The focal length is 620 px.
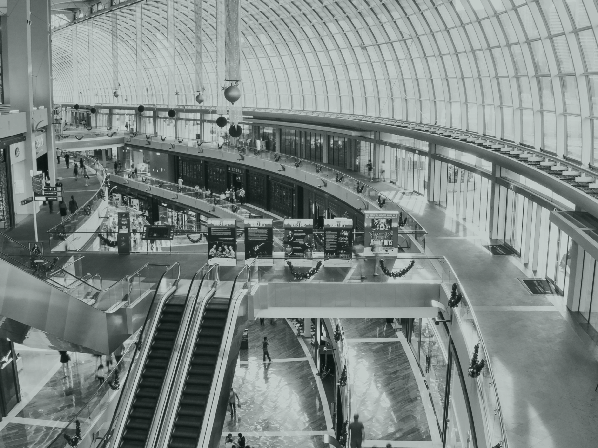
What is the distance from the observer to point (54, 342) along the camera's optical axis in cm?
1640

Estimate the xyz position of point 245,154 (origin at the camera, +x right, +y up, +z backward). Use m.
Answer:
(-4.52, 5.92, -52.76)

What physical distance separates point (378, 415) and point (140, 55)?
24.8m

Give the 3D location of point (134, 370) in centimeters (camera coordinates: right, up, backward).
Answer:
(-374, -334, -1415)

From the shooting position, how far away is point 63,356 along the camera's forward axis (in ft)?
75.7

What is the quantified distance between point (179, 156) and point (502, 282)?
52.2 m

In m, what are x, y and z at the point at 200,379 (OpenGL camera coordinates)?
(-2.24, -3.55, -14.16)

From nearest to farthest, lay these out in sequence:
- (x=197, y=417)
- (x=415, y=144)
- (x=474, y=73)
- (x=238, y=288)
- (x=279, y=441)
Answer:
(x=197, y=417) → (x=238, y=288) → (x=279, y=441) → (x=474, y=73) → (x=415, y=144)

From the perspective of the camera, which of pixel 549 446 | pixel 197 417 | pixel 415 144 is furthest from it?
pixel 415 144

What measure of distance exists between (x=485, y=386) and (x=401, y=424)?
9.57 m

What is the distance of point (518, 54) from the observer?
893 inches

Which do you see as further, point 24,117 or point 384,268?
point 24,117

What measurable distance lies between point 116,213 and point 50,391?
22839 millimetres

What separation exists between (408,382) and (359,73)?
909 inches

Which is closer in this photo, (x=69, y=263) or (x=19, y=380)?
(x=69, y=263)

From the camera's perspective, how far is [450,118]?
31221 millimetres

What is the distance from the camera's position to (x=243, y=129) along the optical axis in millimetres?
62994

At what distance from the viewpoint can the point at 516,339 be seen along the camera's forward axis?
1587 cm

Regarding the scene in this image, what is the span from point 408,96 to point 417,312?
1983 centimetres

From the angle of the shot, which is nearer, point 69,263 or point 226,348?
point 226,348

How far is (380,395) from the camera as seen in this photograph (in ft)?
76.0

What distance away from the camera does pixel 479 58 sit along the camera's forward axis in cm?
2644

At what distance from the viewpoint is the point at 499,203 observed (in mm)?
25718
